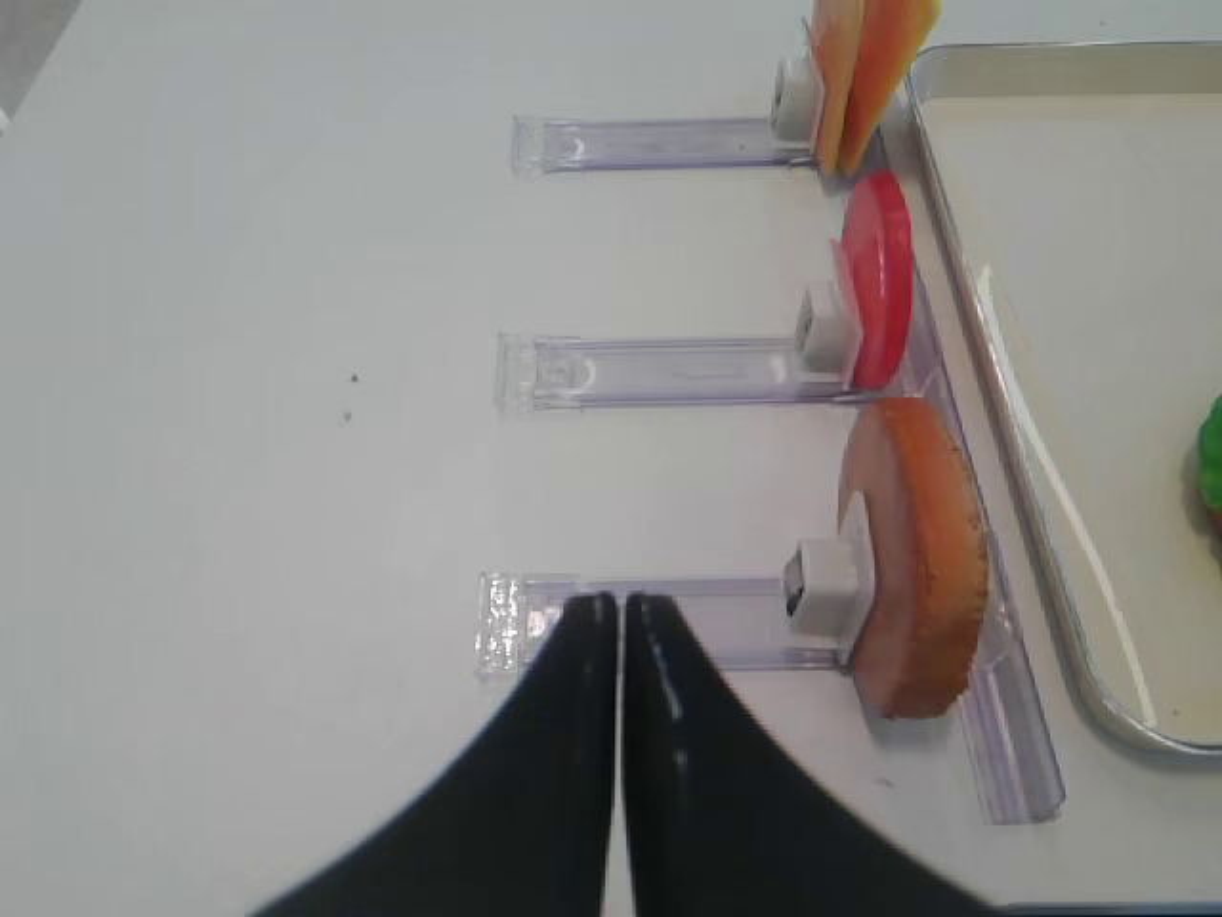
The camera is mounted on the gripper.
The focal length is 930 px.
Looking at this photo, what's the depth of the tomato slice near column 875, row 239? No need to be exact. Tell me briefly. 13 in or so.
